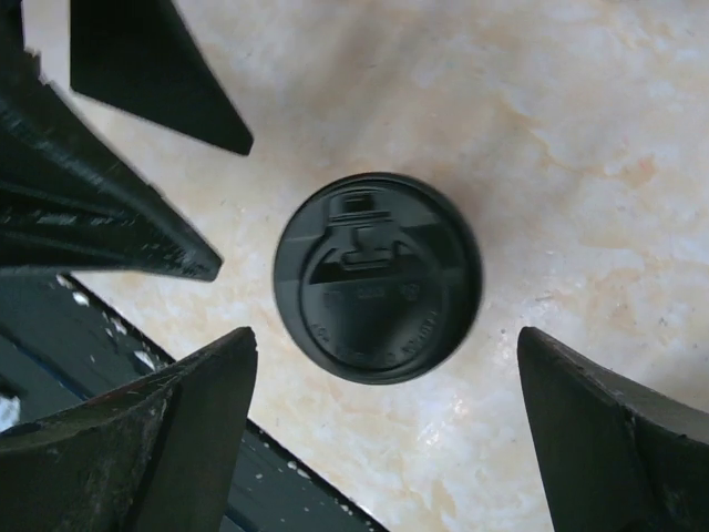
Q: So if I just push forward from here, do I pass within 42 mm of the black lid at (378, 263)?
A: Yes.
